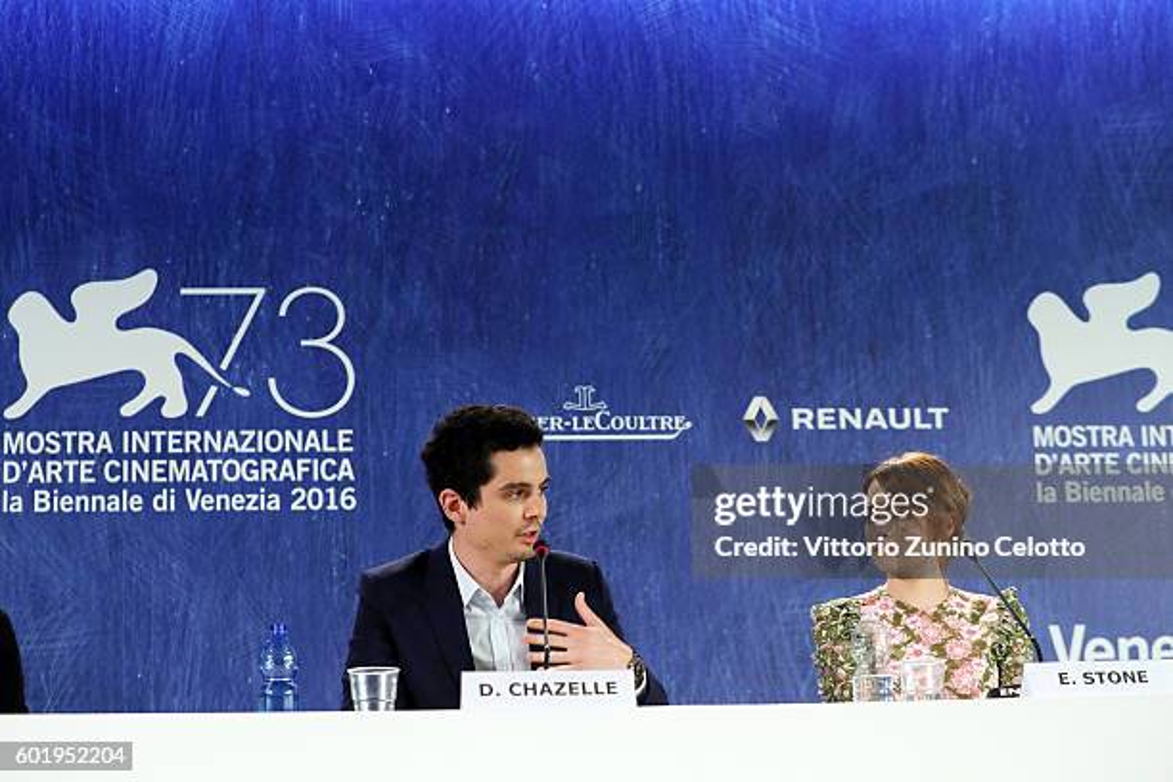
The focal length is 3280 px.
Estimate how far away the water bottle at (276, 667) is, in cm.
729.7
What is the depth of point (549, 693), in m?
4.186
